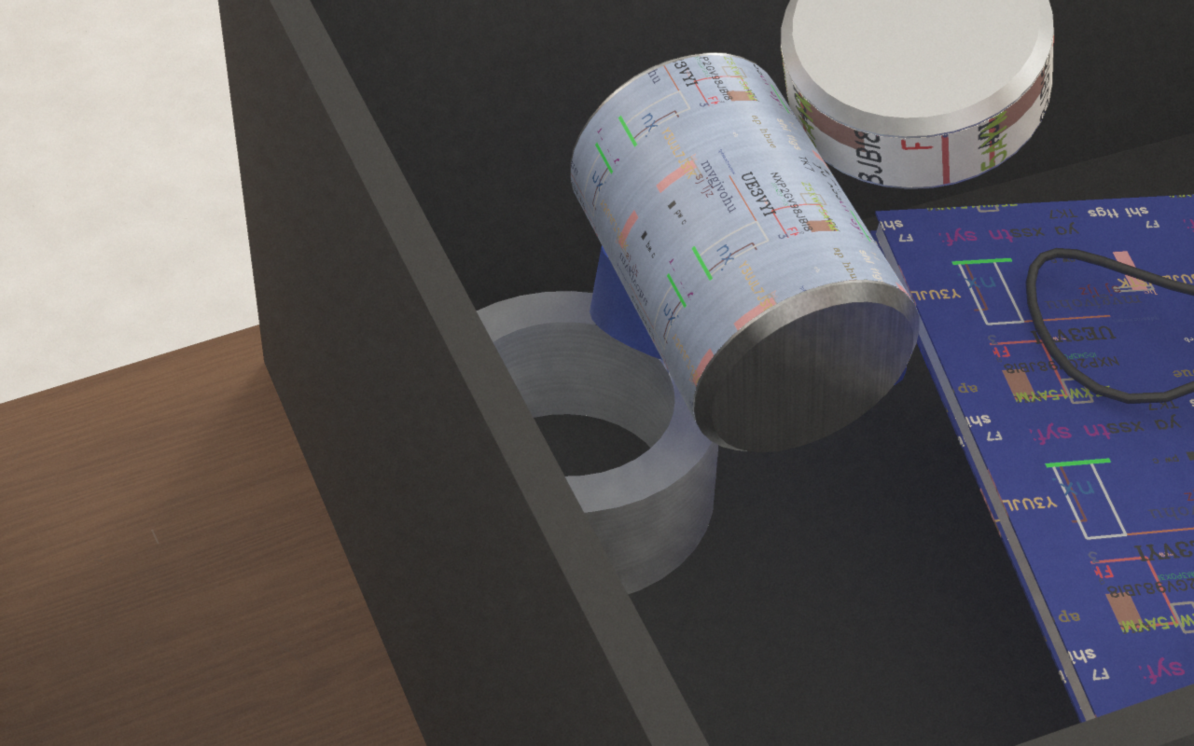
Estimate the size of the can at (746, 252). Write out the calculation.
Actual size ~ 12.6 cm
Edges: (649, 69), (839, 428)
Size in the image = sqrt((839 - 649)**2 + (428 - 69)**2) = 406 px
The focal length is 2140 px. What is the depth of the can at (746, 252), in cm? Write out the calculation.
Distance = focal length * actual size / size in the image = 2140 * 12.6 / 406 = 66.4 cm
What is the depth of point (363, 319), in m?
0.62
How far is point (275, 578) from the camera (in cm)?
75.5
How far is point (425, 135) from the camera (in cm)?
77.3
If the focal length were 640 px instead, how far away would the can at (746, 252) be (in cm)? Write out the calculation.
Distance = focal length * actual size / size in the image = 640 * 12.6 / 406 = 19.9 cm
